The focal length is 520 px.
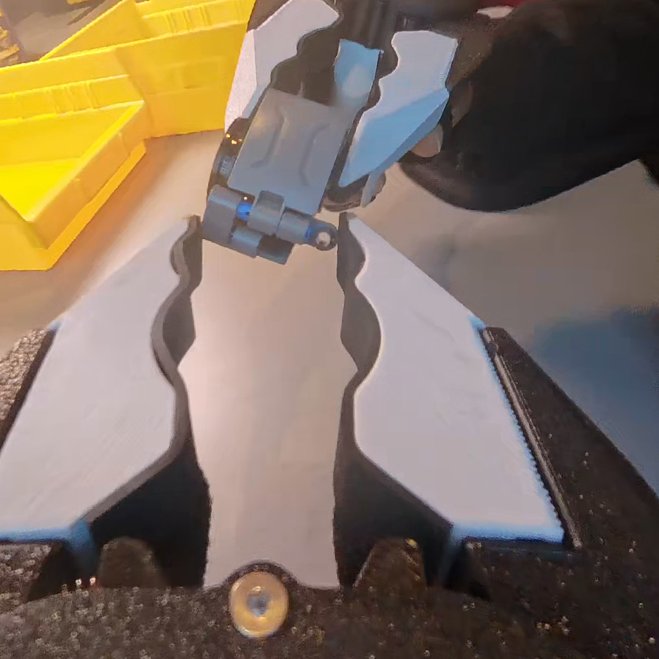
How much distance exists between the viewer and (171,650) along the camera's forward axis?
0.167 feet

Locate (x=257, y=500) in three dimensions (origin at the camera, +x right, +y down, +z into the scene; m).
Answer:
(-0.033, 0.074, 0.237)

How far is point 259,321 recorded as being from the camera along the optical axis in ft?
1.028

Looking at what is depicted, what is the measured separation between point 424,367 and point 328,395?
0.182 meters

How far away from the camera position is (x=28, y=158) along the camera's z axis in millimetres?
532

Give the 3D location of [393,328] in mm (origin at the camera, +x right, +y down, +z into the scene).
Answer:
(11, -1, 97)

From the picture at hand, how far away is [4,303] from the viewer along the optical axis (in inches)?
14.55

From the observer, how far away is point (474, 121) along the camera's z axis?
32.7 cm

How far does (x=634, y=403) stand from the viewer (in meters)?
0.243

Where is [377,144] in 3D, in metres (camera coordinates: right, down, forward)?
(0.014, -0.059, 0.160)

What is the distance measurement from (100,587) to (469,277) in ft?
0.916

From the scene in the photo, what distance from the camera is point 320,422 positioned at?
26.0 cm

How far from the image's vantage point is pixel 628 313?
27.6 cm

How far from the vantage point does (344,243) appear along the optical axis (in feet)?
0.412
